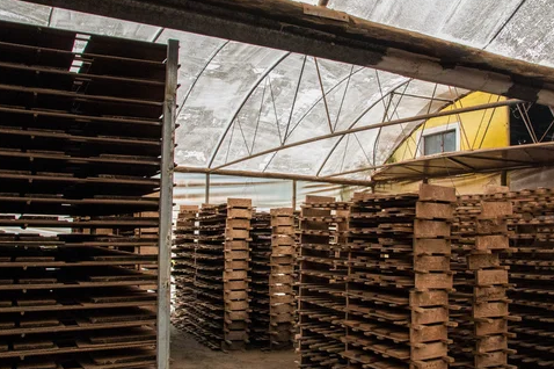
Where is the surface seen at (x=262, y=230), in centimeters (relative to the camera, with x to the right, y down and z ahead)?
(-33, 107, 1261)

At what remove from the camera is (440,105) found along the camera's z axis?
1612cm

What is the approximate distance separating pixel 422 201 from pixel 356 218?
148cm

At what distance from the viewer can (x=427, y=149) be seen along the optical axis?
55.0 ft

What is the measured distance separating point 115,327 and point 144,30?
654cm

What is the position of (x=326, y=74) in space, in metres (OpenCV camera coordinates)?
(1.25, -2.77, 13.39)

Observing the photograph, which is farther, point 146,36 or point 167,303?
point 146,36

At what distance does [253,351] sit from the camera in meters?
12.0

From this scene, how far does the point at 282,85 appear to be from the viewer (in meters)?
13.8

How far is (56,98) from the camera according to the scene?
4.96m

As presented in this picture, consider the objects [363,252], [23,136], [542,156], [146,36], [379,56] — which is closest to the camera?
[23,136]

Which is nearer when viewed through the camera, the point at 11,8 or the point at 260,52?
the point at 11,8

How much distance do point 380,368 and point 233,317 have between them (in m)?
5.37

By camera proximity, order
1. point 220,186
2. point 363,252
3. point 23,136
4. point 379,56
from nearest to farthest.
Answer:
point 23,136
point 379,56
point 363,252
point 220,186

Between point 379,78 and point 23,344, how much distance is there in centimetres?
1107

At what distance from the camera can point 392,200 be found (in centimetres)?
747

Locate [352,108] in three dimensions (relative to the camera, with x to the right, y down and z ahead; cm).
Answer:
(217, -217, 1514)

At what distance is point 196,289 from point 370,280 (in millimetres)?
7339

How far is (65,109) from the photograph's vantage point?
16.9 feet

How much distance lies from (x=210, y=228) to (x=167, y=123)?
8.48 metres

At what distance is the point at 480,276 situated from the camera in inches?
293

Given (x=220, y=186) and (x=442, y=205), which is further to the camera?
(x=220, y=186)

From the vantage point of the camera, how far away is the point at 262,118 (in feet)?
49.3
